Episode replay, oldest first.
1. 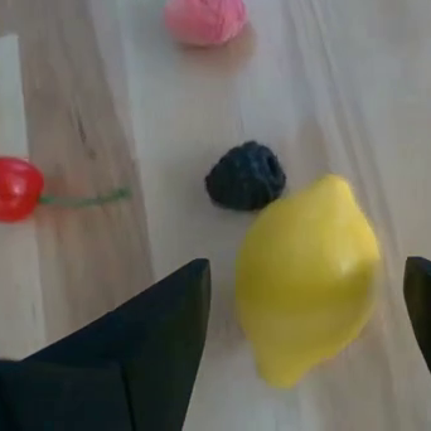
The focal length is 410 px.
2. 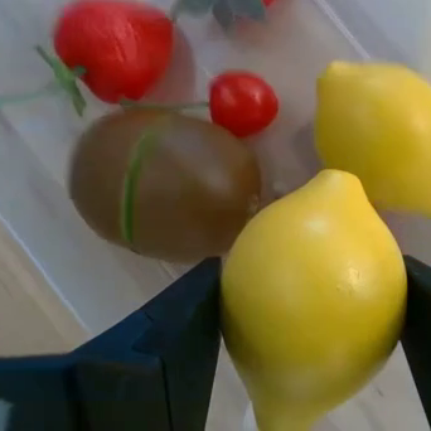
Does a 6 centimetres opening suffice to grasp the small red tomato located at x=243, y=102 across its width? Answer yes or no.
yes
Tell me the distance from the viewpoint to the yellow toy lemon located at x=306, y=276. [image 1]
10.5 centimetres
